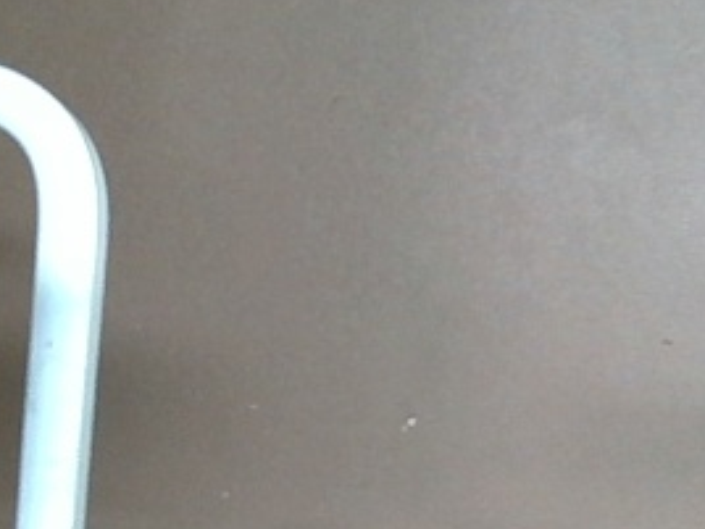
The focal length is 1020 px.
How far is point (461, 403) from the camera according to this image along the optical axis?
286 millimetres

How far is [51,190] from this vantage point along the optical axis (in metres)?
0.125

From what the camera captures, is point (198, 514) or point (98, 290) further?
point (198, 514)

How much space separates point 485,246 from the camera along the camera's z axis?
0.285m

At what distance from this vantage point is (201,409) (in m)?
0.283

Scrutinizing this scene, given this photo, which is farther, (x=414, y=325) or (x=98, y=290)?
(x=414, y=325)

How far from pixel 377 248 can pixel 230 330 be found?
0.047 meters

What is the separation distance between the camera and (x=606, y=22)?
0.938 feet

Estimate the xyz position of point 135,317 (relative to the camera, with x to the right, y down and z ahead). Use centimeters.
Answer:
(-5.9, 1.5, 28.2)

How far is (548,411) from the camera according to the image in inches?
11.28

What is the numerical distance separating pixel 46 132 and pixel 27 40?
16.9 cm

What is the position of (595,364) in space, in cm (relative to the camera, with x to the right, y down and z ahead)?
(6.9, 2.9, 28.7)

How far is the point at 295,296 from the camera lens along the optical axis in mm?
284

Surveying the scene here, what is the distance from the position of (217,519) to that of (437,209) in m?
0.106

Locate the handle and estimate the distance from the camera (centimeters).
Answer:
[59, 480], 12.7 centimeters

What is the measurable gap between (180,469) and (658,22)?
7.20 inches

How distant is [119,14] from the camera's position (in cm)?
28.1
